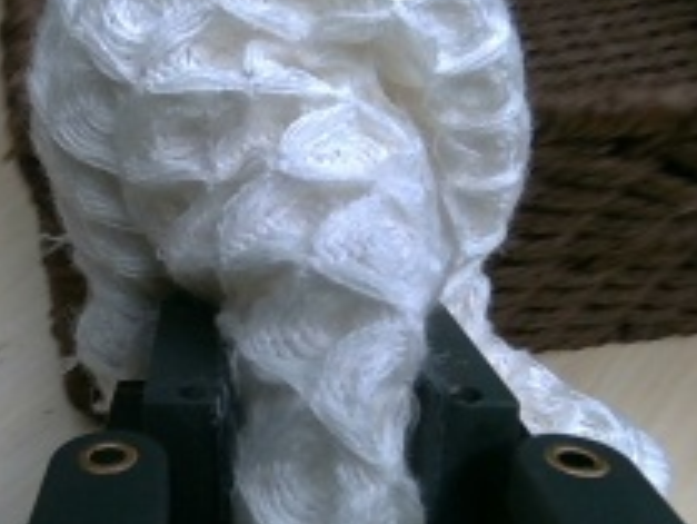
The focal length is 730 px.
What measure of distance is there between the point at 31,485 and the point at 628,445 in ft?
0.505

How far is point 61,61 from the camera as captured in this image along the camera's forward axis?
0.075m

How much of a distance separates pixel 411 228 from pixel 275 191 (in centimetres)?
1.5

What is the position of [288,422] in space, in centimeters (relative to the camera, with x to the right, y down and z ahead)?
(-0.6, 1.6, 7.3)

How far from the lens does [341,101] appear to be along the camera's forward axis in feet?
0.255

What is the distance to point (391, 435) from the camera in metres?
0.073

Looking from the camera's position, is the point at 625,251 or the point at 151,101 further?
the point at 625,251

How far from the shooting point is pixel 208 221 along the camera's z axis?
0.077 m

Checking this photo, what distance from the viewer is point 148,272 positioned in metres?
0.089

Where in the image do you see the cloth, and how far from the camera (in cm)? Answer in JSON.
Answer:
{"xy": [285, 195], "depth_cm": 7.5}

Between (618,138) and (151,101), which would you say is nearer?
(151,101)

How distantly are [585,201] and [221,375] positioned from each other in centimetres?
12.7

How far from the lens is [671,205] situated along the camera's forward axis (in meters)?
0.192

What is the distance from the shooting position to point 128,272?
88 mm

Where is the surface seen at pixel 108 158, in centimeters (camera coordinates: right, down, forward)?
(-2.7, -1.2, 8.0)

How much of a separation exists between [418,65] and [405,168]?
0.012 metres

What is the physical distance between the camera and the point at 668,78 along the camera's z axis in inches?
14.79

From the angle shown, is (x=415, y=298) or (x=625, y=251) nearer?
(x=415, y=298)
